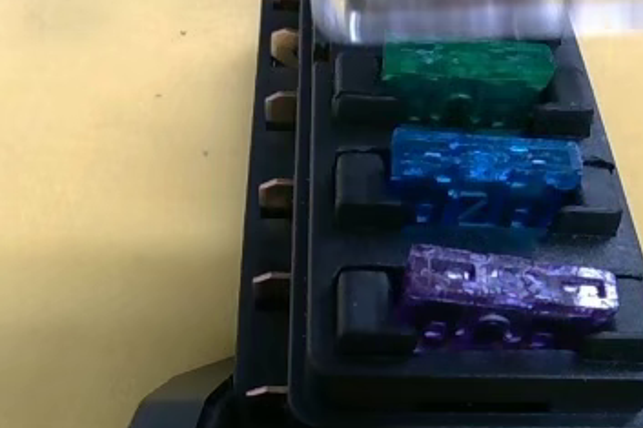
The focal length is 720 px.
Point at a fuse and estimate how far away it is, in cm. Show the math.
Location: (463, 179)
Endpoints: (391, 173), (576, 187)
Apparent size = √((576 − 391)² + (187 − 173)²) = 186 px
Physical size ≈ 2.0 cm
Depth = focal length × physical size / apparent size = 720 × 2.0 / 186 = 7.7 cm
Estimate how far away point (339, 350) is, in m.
0.069
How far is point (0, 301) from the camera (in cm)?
10.6
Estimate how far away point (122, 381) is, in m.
0.099
